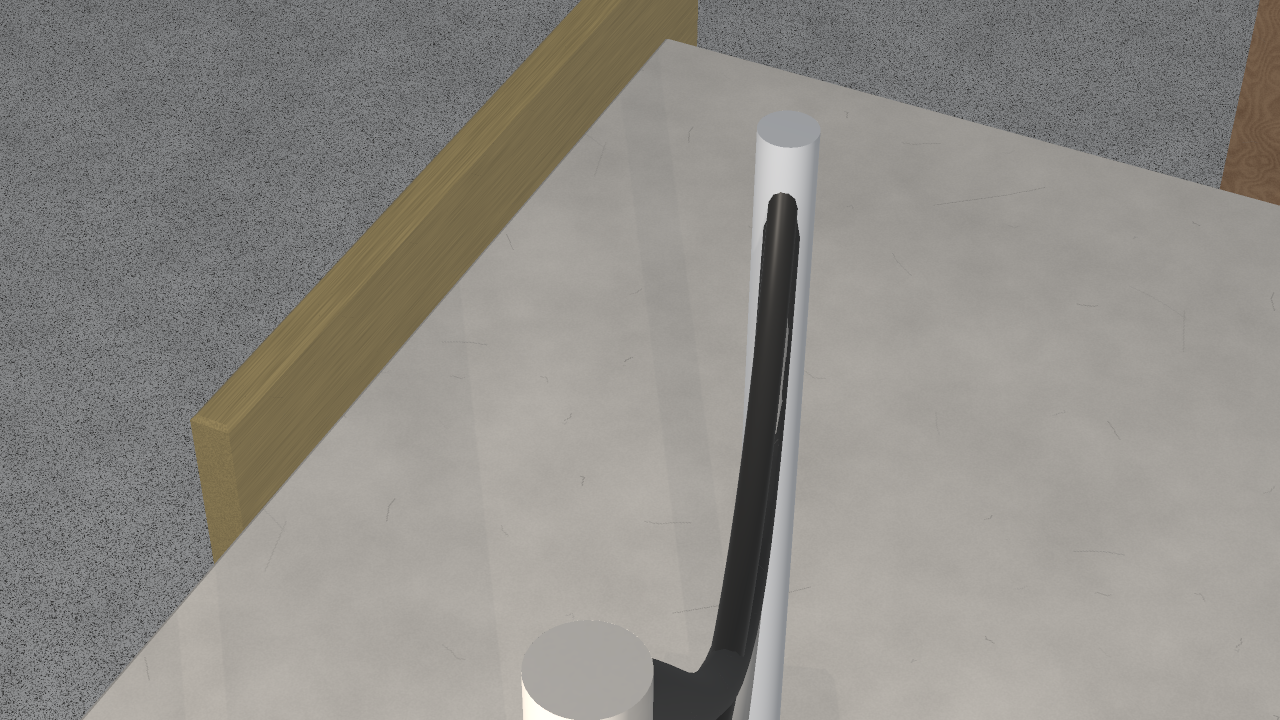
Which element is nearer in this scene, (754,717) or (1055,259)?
(754,717)

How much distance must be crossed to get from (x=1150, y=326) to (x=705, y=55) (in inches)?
10.03

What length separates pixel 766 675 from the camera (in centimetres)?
63.0

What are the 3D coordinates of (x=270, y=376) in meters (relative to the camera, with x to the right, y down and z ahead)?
(-0.282, 0.013, 1.773)

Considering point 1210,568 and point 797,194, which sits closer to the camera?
point 797,194

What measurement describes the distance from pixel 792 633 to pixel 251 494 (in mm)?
1061

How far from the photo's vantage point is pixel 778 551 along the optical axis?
59.9 cm

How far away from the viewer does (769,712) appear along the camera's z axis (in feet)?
2.10

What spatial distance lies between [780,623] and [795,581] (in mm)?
191

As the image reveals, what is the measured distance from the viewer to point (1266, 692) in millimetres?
772

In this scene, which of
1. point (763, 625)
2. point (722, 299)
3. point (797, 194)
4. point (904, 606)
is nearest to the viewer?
point (797, 194)

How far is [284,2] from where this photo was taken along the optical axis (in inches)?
104.77

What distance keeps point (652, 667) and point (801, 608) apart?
592 millimetres

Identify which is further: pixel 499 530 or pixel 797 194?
pixel 499 530

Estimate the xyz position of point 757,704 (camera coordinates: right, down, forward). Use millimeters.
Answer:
(32, 95, 637)

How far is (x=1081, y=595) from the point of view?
0.81m

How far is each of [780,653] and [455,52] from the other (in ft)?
6.62

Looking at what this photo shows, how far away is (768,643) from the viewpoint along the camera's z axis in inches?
24.46

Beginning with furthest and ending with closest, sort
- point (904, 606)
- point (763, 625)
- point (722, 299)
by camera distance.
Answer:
1. point (722, 299)
2. point (904, 606)
3. point (763, 625)

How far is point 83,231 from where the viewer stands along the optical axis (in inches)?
92.17

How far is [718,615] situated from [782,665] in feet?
0.54

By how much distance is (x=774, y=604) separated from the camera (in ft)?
2.01

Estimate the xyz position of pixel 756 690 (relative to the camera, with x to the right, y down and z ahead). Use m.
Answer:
(0.032, 0.090, 0.634)
